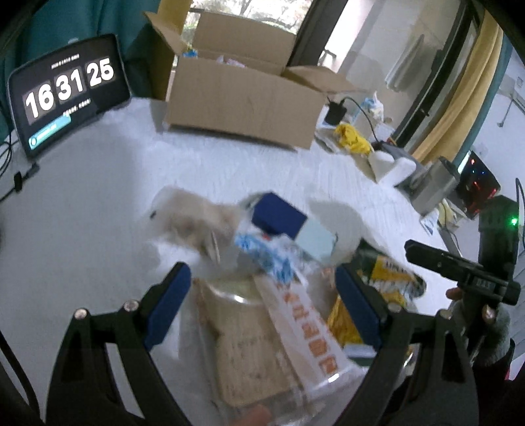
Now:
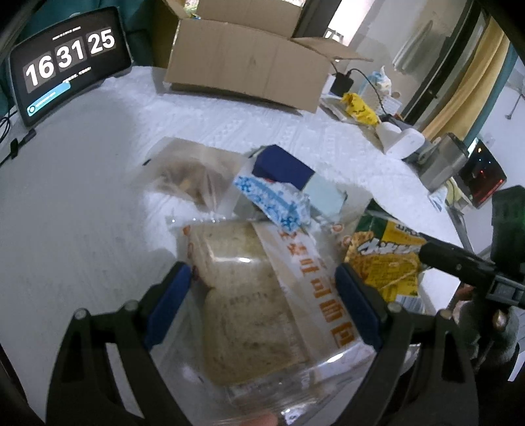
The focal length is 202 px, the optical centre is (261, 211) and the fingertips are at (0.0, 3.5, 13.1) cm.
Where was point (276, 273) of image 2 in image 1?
[272, 320]
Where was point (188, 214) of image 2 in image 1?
[194, 265]
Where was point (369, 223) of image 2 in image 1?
[360, 262]
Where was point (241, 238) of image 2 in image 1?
[243, 289]
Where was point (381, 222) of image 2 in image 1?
[370, 260]
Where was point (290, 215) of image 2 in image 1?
[284, 269]
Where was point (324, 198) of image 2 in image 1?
[316, 242]
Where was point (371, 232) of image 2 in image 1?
[361, 270]
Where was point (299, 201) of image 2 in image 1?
[293, 255]
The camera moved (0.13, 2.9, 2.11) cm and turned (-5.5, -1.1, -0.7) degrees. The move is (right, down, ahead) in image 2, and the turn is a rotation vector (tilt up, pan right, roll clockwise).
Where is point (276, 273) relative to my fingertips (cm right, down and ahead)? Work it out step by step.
In image 1: (272, 320)
Lens distortion: too large to triangulate
Estimated depth ≈ 11.1 cm
Right of the camera = (x − centre x) × depth / focal length = (276 − 261) × 11.1 / 202 = 0.8 cm
Down from the camera = (y − centre y) × depth / focal length = (273 − 211) × 11.1 / 202 = 3.4 cm
Offset = (right, down, depth) − fingertips = (0.8, 3.4, 11.1) − (0.0, 3.5, 13.1) = (0.8, -0.1, -2.0) cm
If I closed now, would that point be between the fingertips? yes
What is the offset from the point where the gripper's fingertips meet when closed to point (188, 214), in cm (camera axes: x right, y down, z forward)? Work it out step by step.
In image 1: (194, 265)
Lens distortion: too large to triangulate
Estimated depth ≈ 15.7 cm
Right of the camera ≈ -6.0 cm
Down from the camera ≈ 0.2 cm
Offset = (right, down, depth) − fingertips = (-6.0, 0.2, 15.7) − (0.0, 3.5, 13.1) = (-6.0, -3.3, 2.6) cm
If I closed now, would that point be between the fingertips? no
